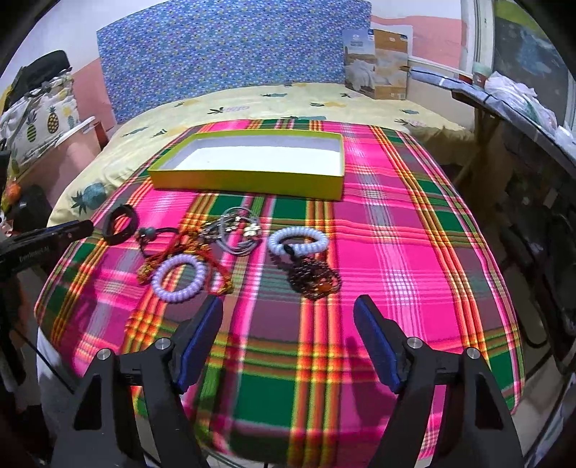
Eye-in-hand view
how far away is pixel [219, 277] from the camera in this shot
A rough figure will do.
187 millimetres
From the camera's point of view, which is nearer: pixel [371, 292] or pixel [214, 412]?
pixel [214, 412]
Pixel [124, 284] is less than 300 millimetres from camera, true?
yep
